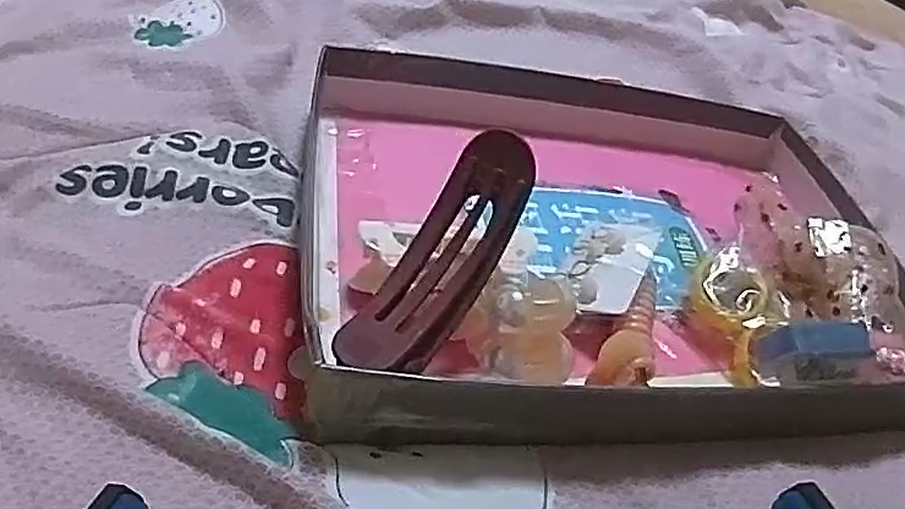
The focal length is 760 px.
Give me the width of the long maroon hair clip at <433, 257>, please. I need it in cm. about 3.2 centimetres
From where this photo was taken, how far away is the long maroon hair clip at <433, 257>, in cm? about 27.4 centimetres
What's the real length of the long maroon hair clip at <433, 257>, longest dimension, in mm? about 100 millimetres
